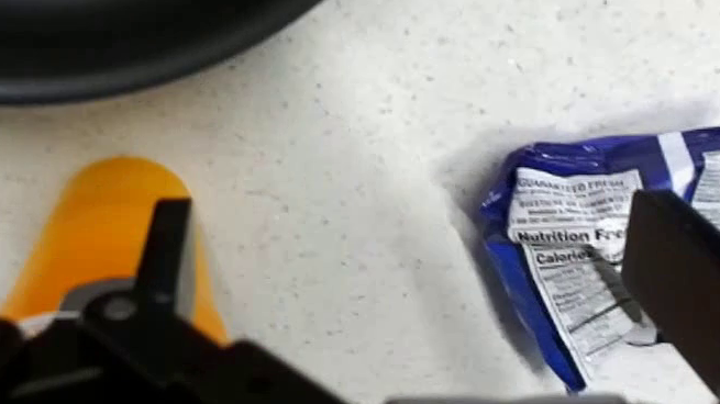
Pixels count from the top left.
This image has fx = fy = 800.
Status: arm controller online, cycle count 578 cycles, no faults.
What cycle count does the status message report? The status message reports a count of 578 cycles.
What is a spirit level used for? A spirit level is used to check whether a surface is perfectly horizontal or vertical.
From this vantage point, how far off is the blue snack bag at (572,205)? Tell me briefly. Approximately 0.315 meters.
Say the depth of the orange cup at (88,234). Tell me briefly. Depth: 0.258 meters.
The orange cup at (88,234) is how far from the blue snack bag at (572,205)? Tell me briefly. Around 0.178 meters.
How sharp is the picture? Somewhat blurry and soft
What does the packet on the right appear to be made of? It appears to be made of thin, crinkly plastic film.
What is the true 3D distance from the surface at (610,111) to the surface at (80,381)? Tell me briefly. Close to 0.287 meters.
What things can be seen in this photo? There is a blue packet with printed labels, a rounded orange object, part of a black round item like a pan, and dark gripper fingers on a pale speckled surface.
